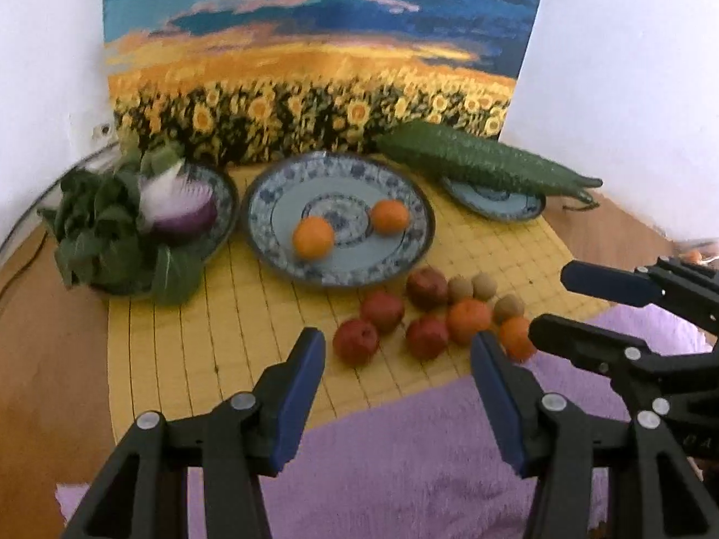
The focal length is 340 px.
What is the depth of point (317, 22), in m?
0.27
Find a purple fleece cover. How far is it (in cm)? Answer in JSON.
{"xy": [395, 495], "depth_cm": 16.2}
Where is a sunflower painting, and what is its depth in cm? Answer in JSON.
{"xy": [279, 16], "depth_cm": 24.8}
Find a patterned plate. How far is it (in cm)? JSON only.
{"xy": [337, 189], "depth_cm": 33.3}
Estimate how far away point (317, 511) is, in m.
0.15
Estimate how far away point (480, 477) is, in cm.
17.4
